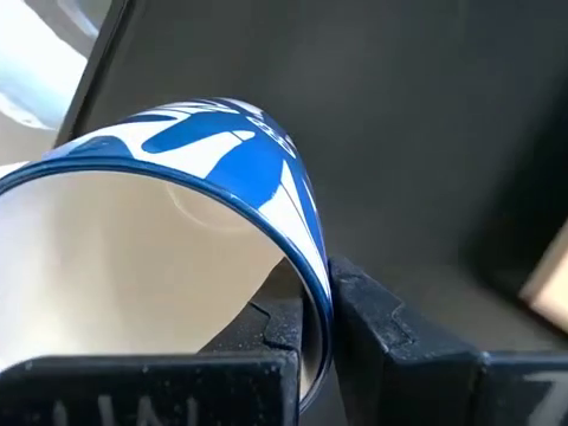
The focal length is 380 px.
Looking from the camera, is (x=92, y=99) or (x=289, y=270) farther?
(x=92, y=99)

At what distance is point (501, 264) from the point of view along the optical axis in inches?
9.77

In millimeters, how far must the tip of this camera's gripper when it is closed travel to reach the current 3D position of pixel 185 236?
63

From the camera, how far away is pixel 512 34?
0.228 m

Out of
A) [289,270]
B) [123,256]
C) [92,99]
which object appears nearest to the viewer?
[289,270]

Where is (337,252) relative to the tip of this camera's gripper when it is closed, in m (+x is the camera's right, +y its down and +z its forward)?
(0.023, 0.006, 0.135)

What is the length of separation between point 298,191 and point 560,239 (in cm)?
17.0

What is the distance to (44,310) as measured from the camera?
11.5cm

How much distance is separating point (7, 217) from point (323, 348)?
0.278 feet

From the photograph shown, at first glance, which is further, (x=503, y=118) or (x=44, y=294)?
(x=503, y=118)

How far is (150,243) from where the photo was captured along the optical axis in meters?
0.141

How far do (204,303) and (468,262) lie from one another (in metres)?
0.183

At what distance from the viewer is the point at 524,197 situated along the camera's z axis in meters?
0.242

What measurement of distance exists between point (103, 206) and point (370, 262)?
0.551 ft

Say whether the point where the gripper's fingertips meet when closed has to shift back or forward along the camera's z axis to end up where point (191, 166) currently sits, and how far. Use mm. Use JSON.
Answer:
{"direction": "back", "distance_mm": 26}

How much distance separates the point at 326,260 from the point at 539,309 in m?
0.176

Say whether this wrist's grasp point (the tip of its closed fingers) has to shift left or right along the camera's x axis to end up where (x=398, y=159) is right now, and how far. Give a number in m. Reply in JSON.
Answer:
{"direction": "right", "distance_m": 0.059}

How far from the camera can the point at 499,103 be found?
9.19 inches

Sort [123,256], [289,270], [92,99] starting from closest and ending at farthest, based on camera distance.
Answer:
1. [289,270]
2. [123,256]
3. [92,99]

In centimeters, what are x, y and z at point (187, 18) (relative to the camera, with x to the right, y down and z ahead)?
(-5.5, -11.2, 22.1)

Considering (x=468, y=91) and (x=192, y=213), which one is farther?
(x=468, y=91)

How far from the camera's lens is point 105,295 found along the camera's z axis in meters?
0.128

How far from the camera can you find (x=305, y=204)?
11.1 centimetres

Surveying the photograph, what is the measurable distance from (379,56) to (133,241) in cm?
17.6

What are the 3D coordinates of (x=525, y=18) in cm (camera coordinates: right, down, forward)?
(14.4, -11.6, 22.7)

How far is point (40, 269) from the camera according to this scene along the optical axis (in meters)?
0.113

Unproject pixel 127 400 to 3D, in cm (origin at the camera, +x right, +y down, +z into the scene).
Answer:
(-1.5, 1.7, 3.5)
